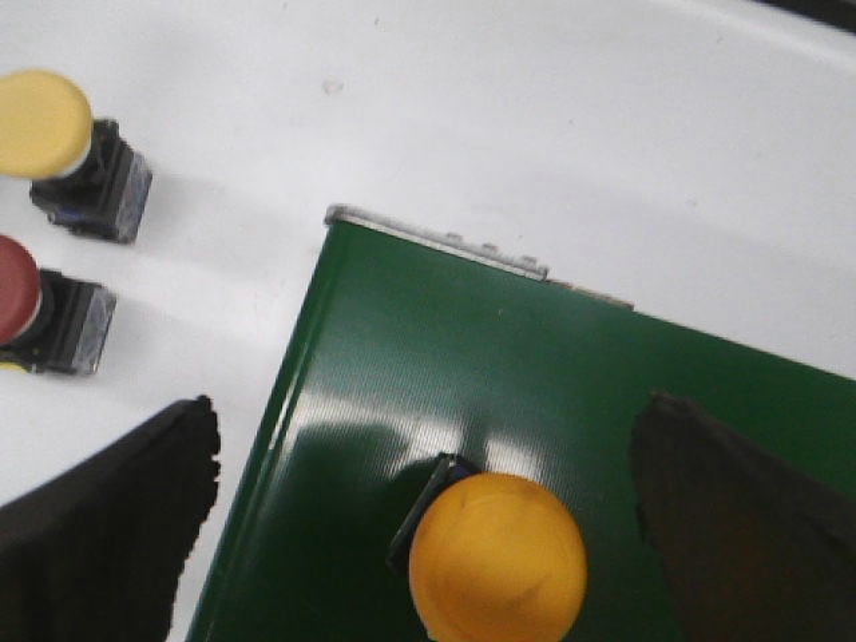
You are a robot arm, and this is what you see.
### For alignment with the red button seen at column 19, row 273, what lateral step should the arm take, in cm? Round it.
left 13 centimetres

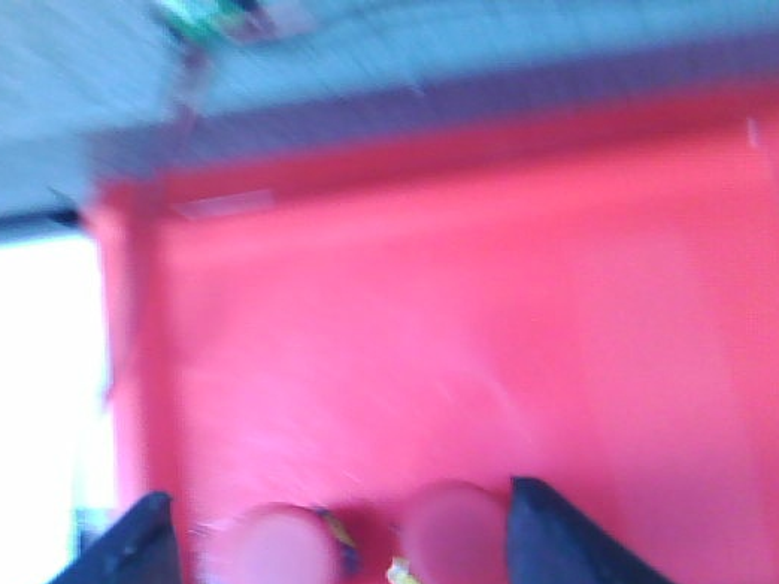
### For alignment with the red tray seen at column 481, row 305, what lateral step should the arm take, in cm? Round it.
right 6 centimetres

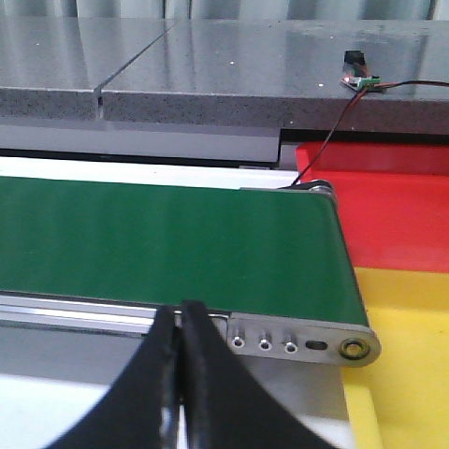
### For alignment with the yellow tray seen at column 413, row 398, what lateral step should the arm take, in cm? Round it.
right 14 centimetres

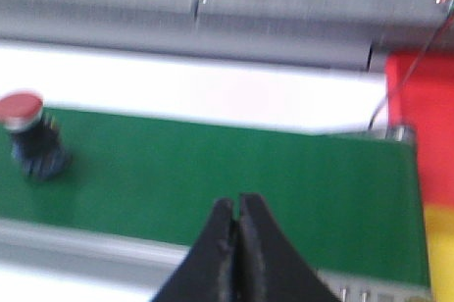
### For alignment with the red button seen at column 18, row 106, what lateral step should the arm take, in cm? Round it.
left 18 centimetres

